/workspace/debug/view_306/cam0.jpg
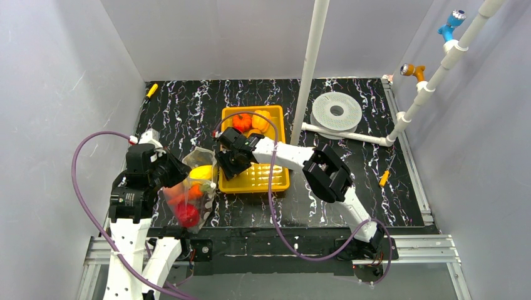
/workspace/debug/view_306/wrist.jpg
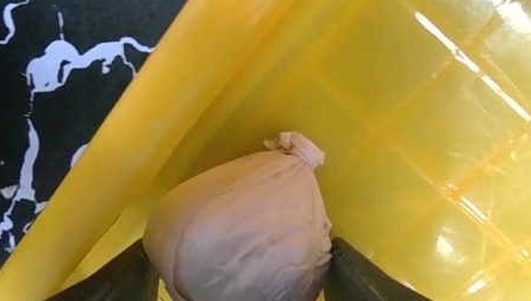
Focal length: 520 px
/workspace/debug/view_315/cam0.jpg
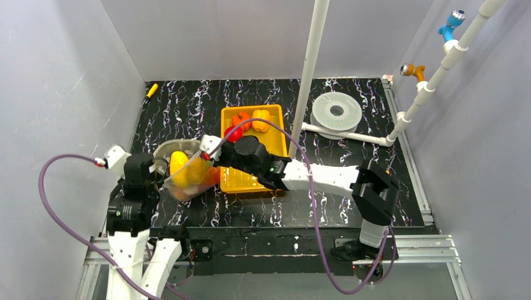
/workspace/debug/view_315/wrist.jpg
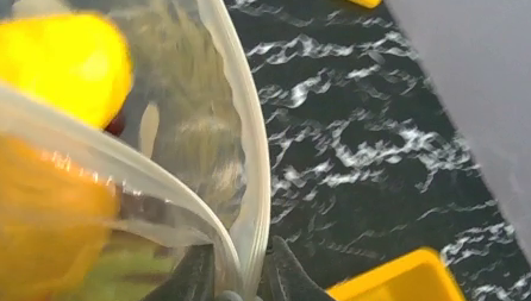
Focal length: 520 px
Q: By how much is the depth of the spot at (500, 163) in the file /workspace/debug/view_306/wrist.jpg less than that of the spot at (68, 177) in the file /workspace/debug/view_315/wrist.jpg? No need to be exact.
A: 2 centimetres
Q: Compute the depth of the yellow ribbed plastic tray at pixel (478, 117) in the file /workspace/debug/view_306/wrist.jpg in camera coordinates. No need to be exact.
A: 13 centimetres
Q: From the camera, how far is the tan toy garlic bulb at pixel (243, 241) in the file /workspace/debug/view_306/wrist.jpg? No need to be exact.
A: 12 centimetres
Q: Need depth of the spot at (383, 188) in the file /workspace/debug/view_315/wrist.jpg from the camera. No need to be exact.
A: 54 centimetres
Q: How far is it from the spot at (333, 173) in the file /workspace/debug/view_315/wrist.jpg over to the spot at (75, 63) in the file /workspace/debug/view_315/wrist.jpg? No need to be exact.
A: 35 centimetres
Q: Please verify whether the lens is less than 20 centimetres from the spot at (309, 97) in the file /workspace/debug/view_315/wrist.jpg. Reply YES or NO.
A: NO
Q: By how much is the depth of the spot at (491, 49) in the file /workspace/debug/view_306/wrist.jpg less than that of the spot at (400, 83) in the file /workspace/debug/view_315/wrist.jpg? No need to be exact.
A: 53 centimetres
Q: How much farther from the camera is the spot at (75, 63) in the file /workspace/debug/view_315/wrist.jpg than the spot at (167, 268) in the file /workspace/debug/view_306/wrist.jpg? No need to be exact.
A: 8 centimetres
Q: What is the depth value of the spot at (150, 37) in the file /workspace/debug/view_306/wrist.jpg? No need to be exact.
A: 14 centimetres
